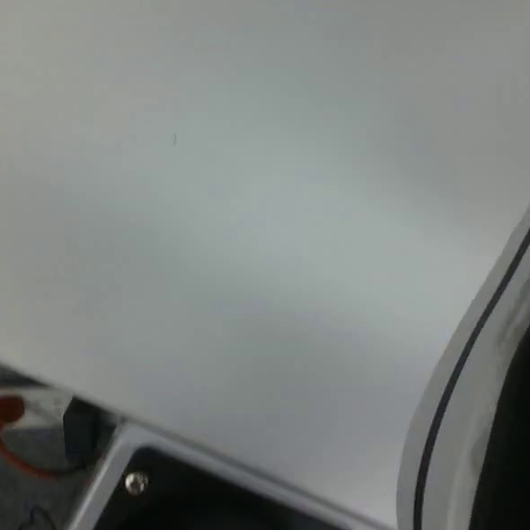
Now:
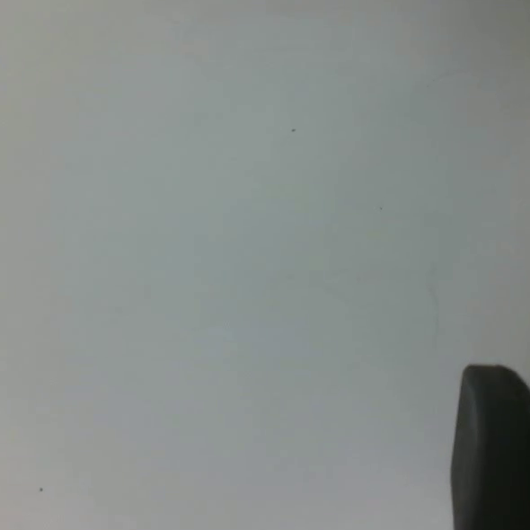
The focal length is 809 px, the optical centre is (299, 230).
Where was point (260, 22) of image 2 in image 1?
out of view
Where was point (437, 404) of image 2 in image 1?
out of view
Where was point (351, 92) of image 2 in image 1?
out of view
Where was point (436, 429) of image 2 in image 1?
out of view
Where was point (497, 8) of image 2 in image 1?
out of view
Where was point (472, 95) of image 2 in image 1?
out of view
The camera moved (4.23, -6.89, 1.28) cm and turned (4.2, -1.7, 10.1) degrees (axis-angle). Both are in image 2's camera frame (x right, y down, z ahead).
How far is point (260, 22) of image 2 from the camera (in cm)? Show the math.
Match in image 1: out of view, so can't triangulate
Depth by eye ≈ 25.9 cm
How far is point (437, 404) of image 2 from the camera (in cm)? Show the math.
Match in image 1: out of view, so can't triangulate
Depth by eye ≈ 26.3 cm
